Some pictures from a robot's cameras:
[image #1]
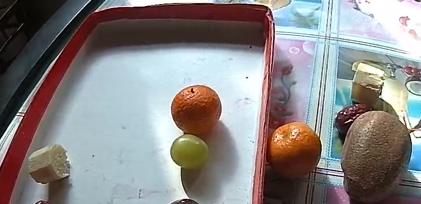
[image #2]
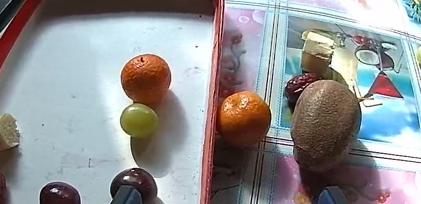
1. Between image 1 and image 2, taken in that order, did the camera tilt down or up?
Down
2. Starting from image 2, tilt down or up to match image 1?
Up
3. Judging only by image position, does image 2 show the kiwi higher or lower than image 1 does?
Higher
